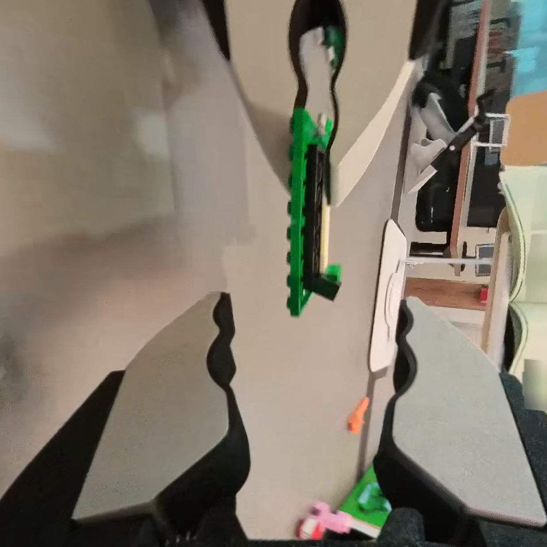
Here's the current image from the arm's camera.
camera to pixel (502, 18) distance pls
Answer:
409.4 centimeters.
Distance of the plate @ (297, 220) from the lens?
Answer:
11.9 centimeters.
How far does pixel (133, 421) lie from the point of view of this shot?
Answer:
7.6 centimeters.
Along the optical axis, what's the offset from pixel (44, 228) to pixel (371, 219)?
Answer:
32.0 centimeters.
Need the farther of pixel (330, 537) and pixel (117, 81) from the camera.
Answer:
Pixel (330, 537).
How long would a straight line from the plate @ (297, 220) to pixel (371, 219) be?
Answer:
35.4 centimeters.
